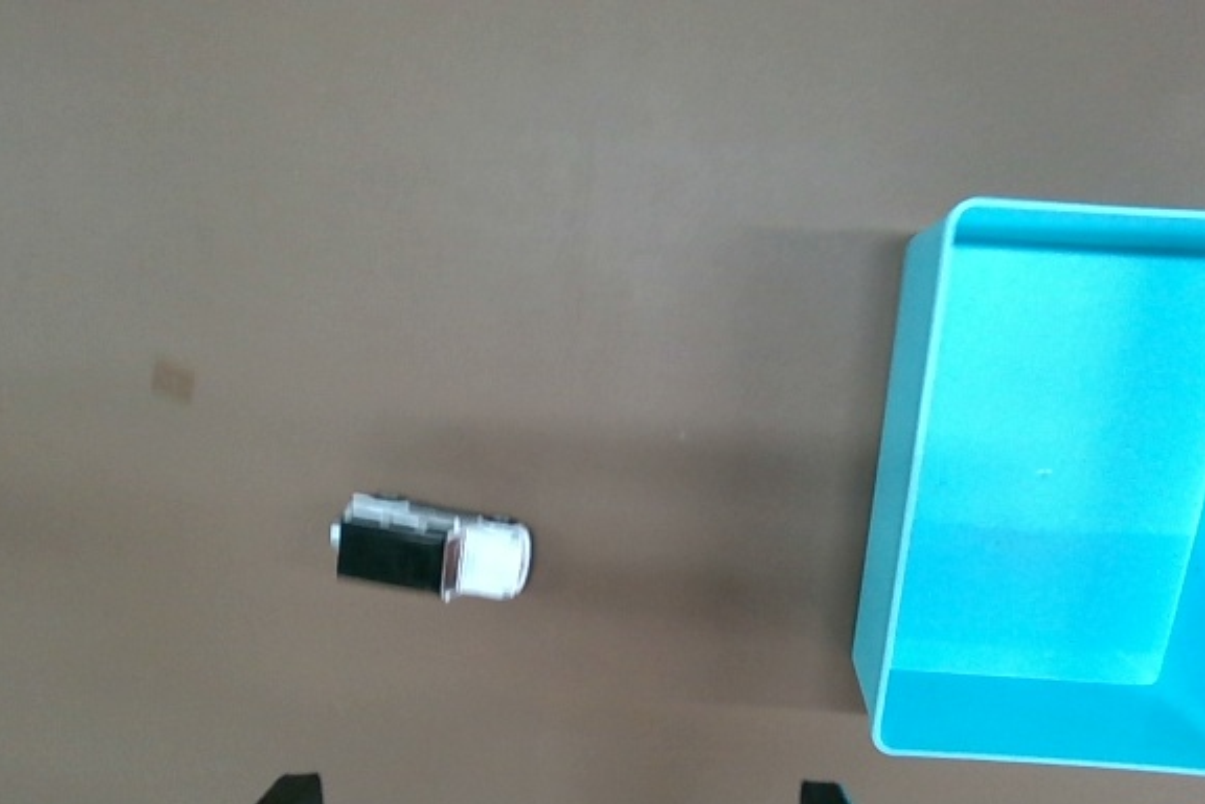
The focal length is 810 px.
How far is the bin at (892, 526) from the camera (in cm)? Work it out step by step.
Actual size ≈ 31.7 cm
Edges: (1066, 764), (1093, 206)
Size in pixels = √((1093 − 1066)² + (764 − 206)²) = 559 px
Distance from the camera = focal length × actual size / size in pixels = 810 × 31.7 / 559 = 45.9 cm
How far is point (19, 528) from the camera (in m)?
0.59
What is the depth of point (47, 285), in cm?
54.3
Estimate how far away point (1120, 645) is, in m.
0.57
